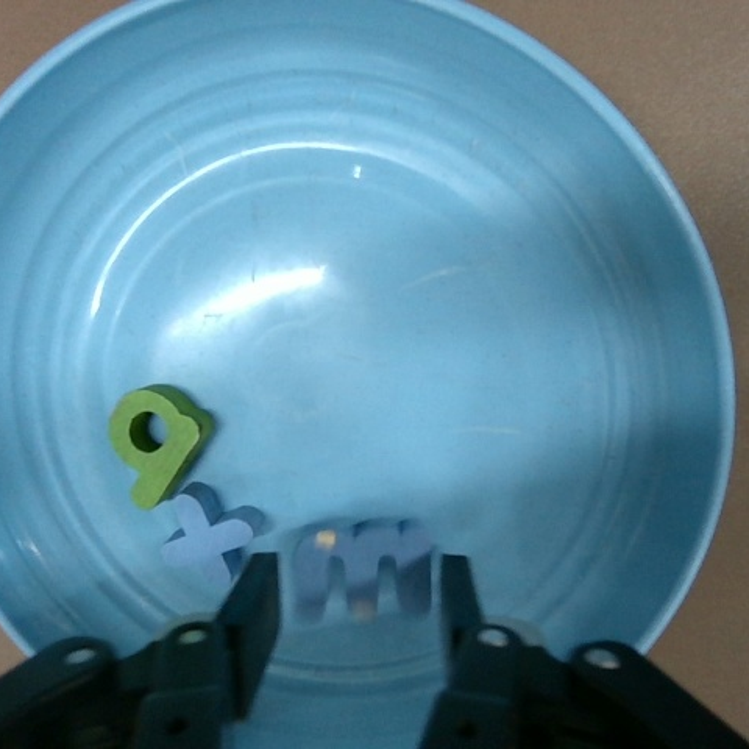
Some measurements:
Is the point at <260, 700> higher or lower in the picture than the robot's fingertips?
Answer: lower
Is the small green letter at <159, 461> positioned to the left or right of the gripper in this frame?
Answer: left
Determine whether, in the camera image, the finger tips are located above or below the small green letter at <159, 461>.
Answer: below
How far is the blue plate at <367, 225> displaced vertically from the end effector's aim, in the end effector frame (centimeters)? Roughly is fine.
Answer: 10 up
